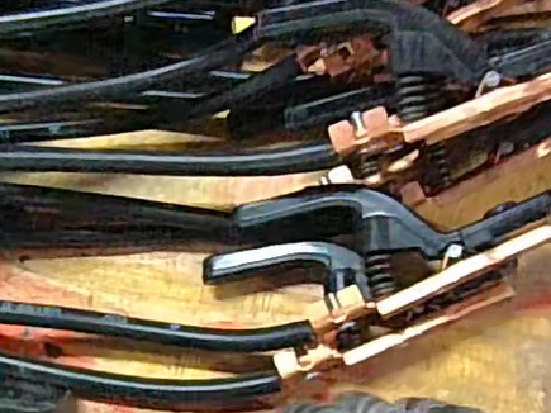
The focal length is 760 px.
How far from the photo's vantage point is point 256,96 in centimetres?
31.4

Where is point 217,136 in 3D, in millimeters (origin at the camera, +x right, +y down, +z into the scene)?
(-25, -30, 326)

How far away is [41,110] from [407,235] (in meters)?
0.158

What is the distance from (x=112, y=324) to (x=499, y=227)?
0.486 feet

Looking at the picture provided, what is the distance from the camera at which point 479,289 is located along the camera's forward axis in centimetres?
28.5

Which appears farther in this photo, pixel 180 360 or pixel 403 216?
pixel 180 360

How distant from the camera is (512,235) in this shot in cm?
26.6

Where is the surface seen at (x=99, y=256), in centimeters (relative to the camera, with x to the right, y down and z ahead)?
(-7.4, 2.1, 32.3)

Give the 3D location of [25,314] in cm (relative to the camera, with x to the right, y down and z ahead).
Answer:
(-9.3, 4.1, 28.9)

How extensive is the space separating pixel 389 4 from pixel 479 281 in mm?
108

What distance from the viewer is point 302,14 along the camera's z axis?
269 mm

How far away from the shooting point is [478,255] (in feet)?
0.874

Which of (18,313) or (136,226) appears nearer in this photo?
(18,313)

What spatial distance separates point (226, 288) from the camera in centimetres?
31.3

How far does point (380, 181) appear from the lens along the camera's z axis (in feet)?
1.002

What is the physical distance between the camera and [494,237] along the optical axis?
26.5 centimetres

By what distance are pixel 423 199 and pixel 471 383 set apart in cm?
7.5

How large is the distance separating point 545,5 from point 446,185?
96 mm

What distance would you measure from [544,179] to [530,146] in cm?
3.6

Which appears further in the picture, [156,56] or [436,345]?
[156,56]

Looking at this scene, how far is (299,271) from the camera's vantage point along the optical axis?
309 mm
